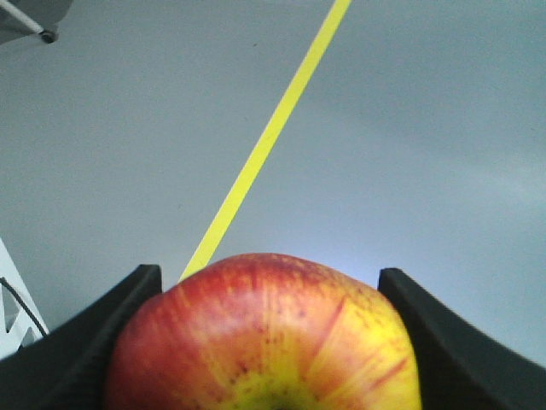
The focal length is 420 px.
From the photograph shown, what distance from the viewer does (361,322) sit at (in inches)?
3.63

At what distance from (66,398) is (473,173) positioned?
118.0cm

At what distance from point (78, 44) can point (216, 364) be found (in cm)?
207.4

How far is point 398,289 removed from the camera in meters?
0.110

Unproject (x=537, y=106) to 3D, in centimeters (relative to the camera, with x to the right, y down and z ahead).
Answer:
(71.7, -22.3, 113.9)

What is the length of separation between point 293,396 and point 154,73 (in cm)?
169.9

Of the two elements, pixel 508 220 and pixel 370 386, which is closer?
pixel 370 386

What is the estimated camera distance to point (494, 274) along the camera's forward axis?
98.3cm

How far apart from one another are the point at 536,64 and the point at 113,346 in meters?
1.409

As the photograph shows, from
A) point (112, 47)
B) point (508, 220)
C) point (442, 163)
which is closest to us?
point (508, 220)

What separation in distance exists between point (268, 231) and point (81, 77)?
111.5 cm

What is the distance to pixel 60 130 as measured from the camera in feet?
5.377

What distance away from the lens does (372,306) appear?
99mm

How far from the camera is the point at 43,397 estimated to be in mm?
65

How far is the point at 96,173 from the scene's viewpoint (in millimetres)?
1489

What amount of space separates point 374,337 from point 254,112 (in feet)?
4.432

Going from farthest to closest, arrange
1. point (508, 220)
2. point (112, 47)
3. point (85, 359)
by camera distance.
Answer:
point (112, 47)
point (508, 220)
point (85, 359)

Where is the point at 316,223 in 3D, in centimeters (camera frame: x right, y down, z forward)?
(12.8, 9.4, 116.8)

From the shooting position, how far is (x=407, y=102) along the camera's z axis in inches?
49.52

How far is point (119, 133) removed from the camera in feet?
5.082

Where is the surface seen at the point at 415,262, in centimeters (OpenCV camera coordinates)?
(35.7, 18.1, 104.6)

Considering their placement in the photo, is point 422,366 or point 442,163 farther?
point 442,163

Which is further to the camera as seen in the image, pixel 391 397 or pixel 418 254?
pixel 418 254
